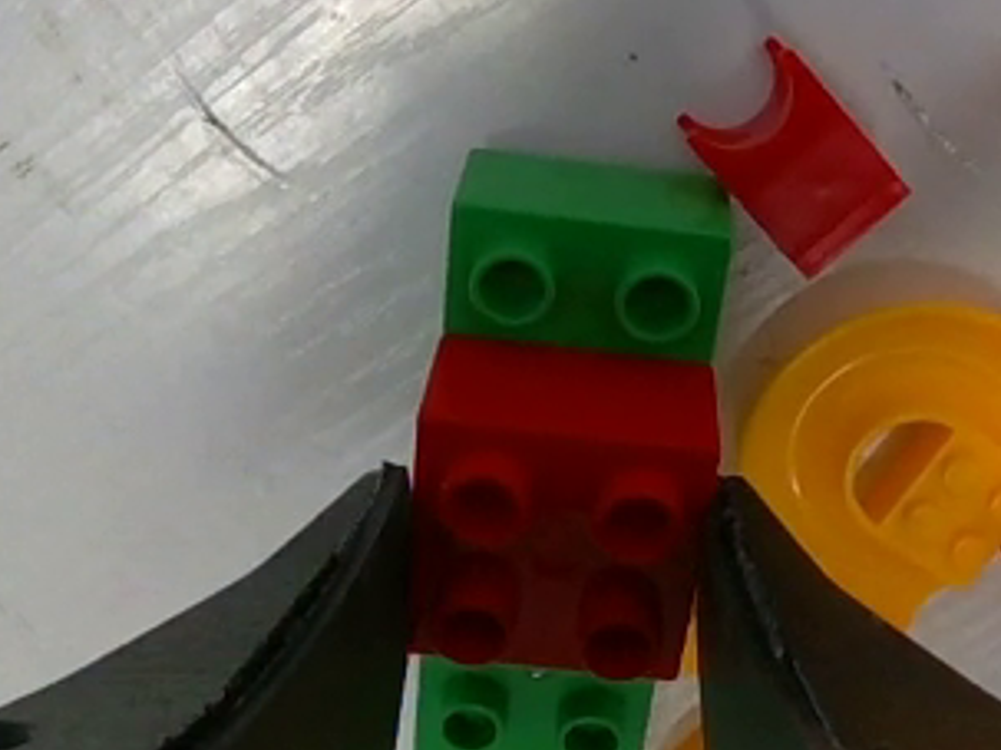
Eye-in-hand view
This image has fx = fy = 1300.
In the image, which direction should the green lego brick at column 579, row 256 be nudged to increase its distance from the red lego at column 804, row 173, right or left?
left
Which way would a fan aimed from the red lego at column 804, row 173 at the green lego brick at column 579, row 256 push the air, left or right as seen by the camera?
left
